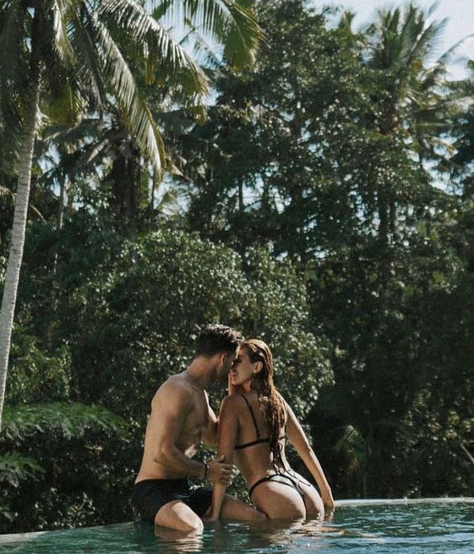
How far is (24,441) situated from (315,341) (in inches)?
251

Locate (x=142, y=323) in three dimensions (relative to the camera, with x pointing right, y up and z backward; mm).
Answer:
(-1733, -851, -18515)

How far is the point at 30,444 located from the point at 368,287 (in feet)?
42.3

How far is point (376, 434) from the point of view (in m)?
27.1

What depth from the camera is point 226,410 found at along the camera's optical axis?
7.14m

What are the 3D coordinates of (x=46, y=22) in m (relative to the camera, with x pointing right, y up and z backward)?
(-2.48, 3.32, -13.20)

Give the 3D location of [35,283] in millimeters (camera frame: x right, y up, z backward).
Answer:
(-4274, -144, -21460)

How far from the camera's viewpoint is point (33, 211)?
29.7 meters

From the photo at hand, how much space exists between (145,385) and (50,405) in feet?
9.00

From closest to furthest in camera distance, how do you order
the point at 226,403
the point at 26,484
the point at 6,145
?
the point at 226,403 → the point at 6,145 → the point at 26,484

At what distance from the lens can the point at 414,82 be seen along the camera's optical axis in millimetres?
30339

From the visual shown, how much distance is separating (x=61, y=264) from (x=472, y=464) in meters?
12.2

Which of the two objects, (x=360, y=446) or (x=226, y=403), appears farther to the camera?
(x=360, y=446)

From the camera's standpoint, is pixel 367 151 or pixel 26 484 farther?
pixel 367 151

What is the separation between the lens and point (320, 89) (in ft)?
88.4

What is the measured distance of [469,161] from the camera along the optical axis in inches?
1255

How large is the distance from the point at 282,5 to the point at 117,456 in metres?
15.2

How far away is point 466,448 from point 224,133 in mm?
10907

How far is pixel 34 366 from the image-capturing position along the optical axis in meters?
16.9

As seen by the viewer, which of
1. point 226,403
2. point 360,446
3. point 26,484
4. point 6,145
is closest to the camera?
point 226,403

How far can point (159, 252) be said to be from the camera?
18.8 meters

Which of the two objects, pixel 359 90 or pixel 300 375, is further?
pixel 359 90

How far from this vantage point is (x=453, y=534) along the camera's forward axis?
7.38 metres
